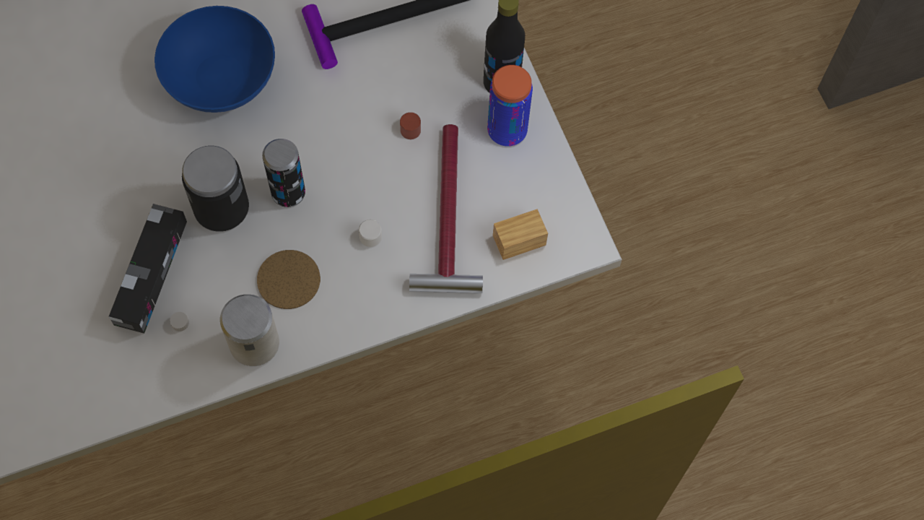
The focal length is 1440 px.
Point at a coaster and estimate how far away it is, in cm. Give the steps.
Pixel: (288, 279)
Edges: (257, 279), (320, 279)
Size in the image = 320 − 257 = 63 px
Real size ≈ 9.5 cm
Depth = focal length × real size ÷ size in the image = 1440 × 9.5 ÷ 63 = 217.1 cm
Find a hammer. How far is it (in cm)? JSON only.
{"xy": [362, 24], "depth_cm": 233.3}
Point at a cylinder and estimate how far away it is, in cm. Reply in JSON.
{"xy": [410, 126], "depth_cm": 225.4}
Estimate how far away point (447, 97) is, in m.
2.310
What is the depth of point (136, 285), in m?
2.133
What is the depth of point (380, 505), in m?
1.794
